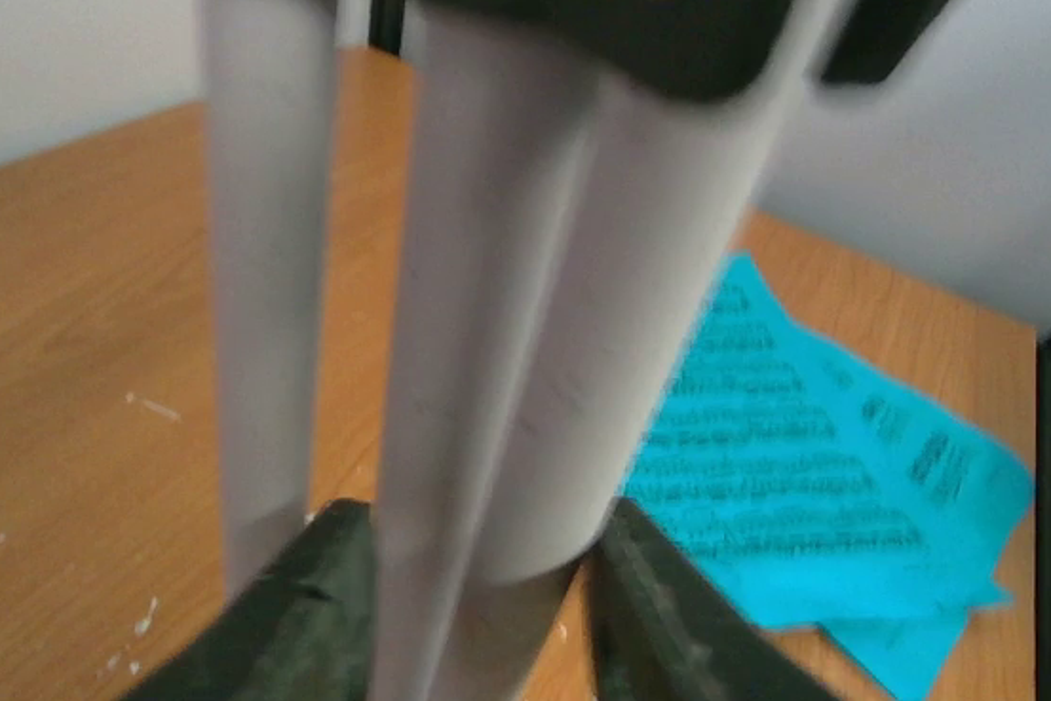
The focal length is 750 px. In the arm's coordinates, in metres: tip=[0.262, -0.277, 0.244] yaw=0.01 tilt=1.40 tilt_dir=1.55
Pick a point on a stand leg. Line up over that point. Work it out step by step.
Stand leg: pixel (268, 23)
Going straight down, the gripper lands at: (481, 545)
Offset right in the image ≈ -0.030 m
Offset up in the image ≈ 0.010 m
Image right, in the arm's axes = (cos(yaw), sin(yaw)) = (cos(0.01), sin(0.01)) = (1.000, 0.010)
Image up, in the arm's axes = (-sin(yaw), cos(yaw)) = (-0.010, 1.000)
Move = offset right · image right + offset up · image up = -0.030 · (1.000, 0.010) + 0.010 · (-0.010, 1.000) = (-0.030, 0.010) m
New position = tip + move = (0.262, -0.277) + (-0.030, 0.010) = (0.232, -0.267) m
Distance to move = √((-0.030)² + 0.010²) = 0.032 m
Lined up before the move (within 0.02 m)? 0.032 ≥ 0.02, so no
